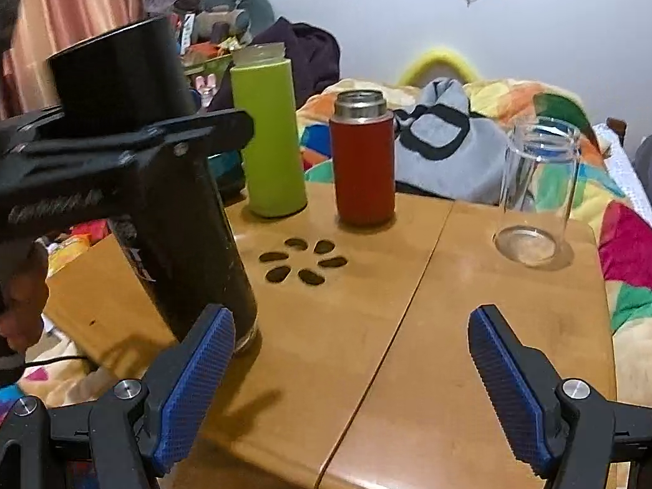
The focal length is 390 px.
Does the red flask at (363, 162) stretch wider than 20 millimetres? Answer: Yes
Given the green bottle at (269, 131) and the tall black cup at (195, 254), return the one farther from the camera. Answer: green bottle
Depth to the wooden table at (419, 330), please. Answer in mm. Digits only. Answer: 258
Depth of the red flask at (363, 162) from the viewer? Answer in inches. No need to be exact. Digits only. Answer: 14
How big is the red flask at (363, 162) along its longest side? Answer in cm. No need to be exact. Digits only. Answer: 13
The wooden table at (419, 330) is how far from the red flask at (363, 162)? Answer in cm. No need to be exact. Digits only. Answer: 16
